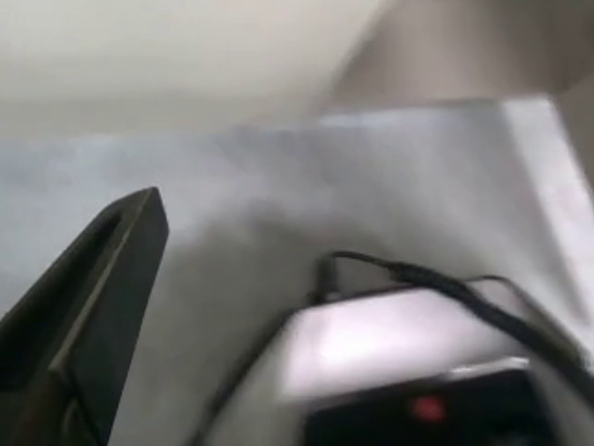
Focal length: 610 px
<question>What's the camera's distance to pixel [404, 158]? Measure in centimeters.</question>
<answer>Approximately 86.0 cm.</answer>
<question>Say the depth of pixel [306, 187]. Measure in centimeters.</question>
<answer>Approximately 82.2 cm.</answer>
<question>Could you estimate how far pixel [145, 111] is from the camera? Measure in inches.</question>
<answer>Approximately 25.4 in.</answer>
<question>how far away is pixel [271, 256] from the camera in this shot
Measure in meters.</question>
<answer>Approximately 0.804 m.</answer>
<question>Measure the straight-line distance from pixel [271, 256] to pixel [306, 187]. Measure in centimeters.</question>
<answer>Approximately 10.5 cm.</answer>
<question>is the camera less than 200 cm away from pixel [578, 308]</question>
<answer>Yes.</answer>
